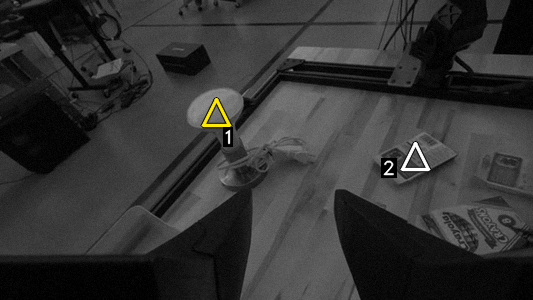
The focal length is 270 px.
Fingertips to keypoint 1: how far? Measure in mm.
331 mm
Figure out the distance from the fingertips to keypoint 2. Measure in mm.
418 mm
